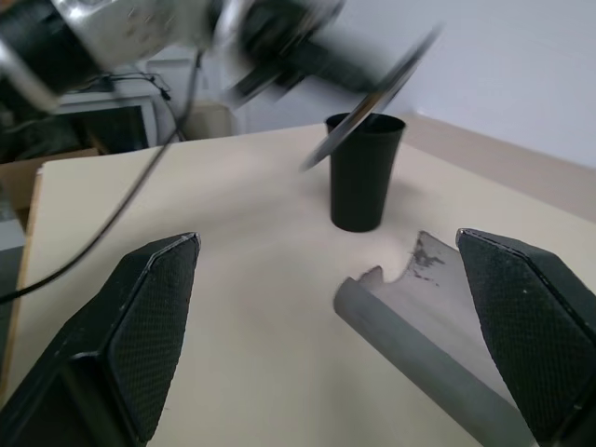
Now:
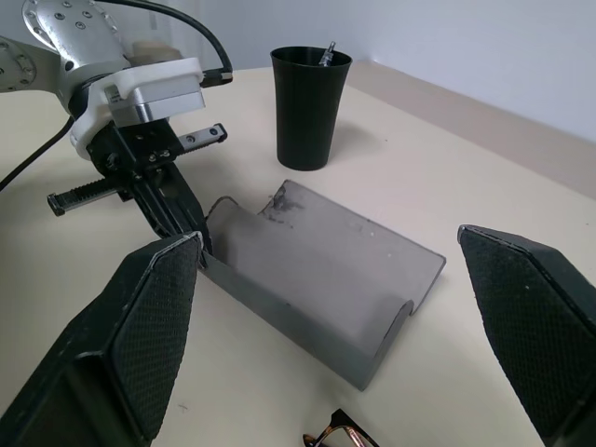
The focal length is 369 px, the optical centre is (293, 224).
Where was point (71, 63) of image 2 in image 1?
moved
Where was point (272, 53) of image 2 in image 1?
[326, 121]
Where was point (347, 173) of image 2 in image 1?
[402, 234]
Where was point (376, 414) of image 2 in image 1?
out of view
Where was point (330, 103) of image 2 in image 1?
[384, 167]
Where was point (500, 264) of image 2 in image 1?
on the gripper
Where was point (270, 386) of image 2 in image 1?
out of view
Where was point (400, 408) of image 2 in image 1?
out of view
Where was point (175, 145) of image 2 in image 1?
moved
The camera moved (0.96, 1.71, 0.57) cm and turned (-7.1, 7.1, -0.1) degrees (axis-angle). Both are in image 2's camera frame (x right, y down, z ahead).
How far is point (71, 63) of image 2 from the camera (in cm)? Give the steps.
Same point in image 1: it moved, so can't triangulate
Depth by eye ≈ 22.5 cm
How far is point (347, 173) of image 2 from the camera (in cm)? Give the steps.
Same point in image 1: (402, 234)
Lens distortion: small
With the camera's turn undone = (402, 234) rotated by (7.1, -7.1, 0.1) degrees = (354, 189)
Disparity in y = 189 − 173 = 16 px
Pixels from centre = 189 − 224 = -35 px
Depth = (focal length × move down − pixels from centre × move ahead) / disparity = (369 × 1.71 − (-35) × 0.57) / 16 = (630.99 − (-19.95)) / 16 = 650.94 / 16 = 40.7 cm
